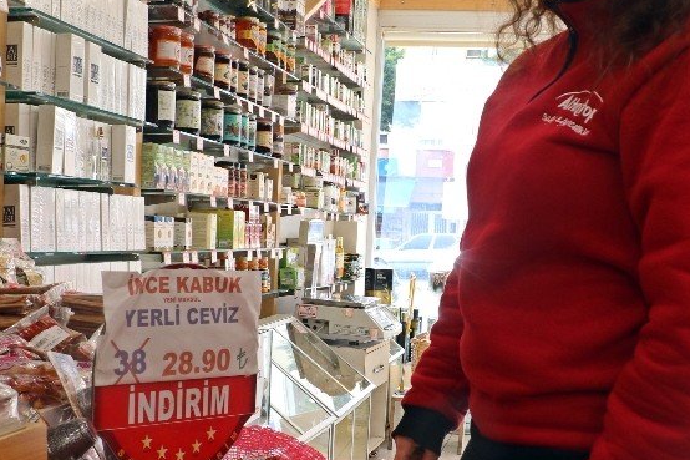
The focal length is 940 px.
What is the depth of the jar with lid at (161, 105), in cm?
380.1
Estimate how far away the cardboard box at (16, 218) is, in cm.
281.8
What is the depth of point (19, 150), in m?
2.828
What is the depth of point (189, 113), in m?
3.977
